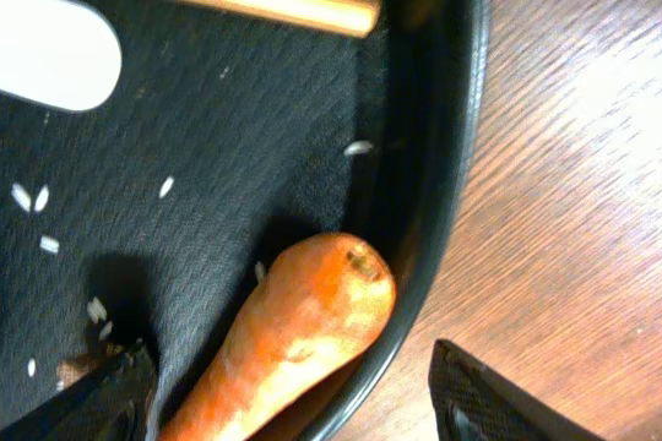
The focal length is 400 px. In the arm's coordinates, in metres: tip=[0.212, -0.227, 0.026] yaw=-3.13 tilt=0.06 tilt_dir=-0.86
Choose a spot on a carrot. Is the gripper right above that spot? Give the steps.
Carrot: pixel (315, 310)
Going straight down, the gripper lands at: (290, 361)
Gap right in the image ~ 0.005 m
Gap up in the image ~ 0.015 m
Image right, in the arm's axes = (cos(yaw), sin(yaw)) = (cos(-3.13), sin(-3.13)) = (-1.000, -0.012)
Image up, in the arm's axes = (-sin(yaw), cos(yaw)) = (0.012, -1.000)
Move = gap right * image right + gap up * image up = 0.005 * (-1.000, -0.012) + 0.015 * (0.012, -1.000) = (-0.005, -0.015) m
Goal = tip + move = (0.212, -0.227) + (-0.005, -0.015) = (0.207, -0.242) m
Length of the move = sqrt((-0.005)**2 + (-0.015)**2) = 0.016 m
Lined up (within 0.02 m)? 0.016 < 0.02, so yes
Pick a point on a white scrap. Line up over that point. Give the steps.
White scrap: pixel (19, 194)
Going straight down, the gripper lands at: (290, 361)
Gap right in the image ~ -0.081 m
Gap up in the image ~ 0.030 m
Image right, in the arm's axes = (cos(yaw), sin(yaw)) = (cos(-3.13), sin(-3.13)) = (-1.000, -0.012)
Image up, in the arm's axes = (-sin(yaw), cos(yaw)) = (0.012, -1.000)
Move = gap right * image right + gap up * image up = -0.081 * (-1.000, -0.012) + 0.030 * (0.012, -1.000) = (0.081, -0.029) m
Goal = tip + move = (0.212, -0.227) + (0.081, -0.029) = (0.293, -0.256) m
Length of the move = sqrt(0.081**2 + (-0.029)**2) = 0.086 m
Lined up already (within 0.02 m)? 0.086 >= 0.02, so no
